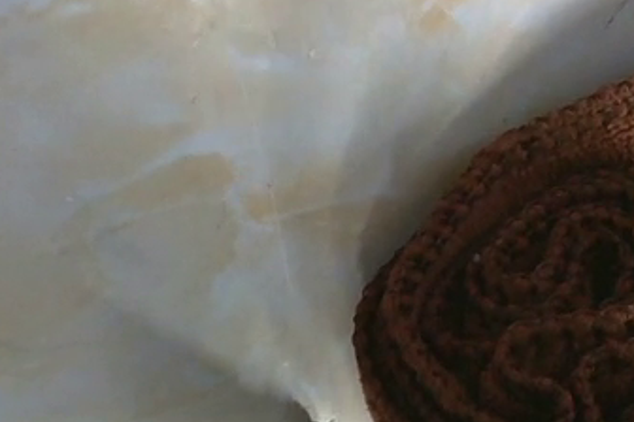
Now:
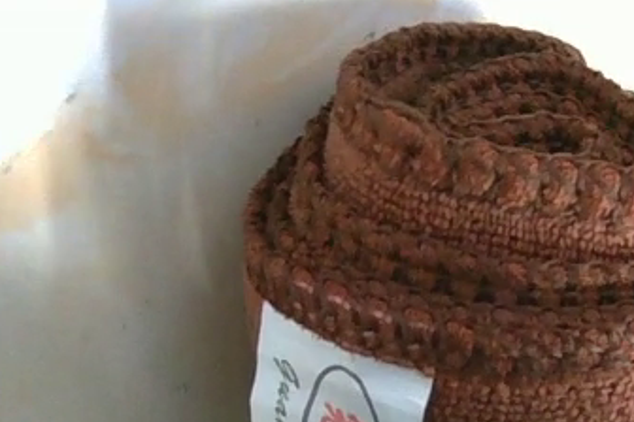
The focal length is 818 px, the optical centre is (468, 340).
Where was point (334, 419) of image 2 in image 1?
moved
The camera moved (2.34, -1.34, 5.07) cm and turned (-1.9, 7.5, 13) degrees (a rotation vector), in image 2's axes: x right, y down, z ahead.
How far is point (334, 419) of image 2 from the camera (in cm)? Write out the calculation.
Match in image 1: it moved, so can't triangulate
Estimated depth: about 9.4 cm
